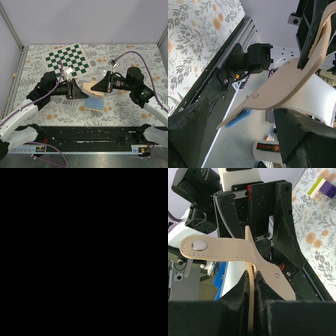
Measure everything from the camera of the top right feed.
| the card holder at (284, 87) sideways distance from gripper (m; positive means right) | +0.035 |
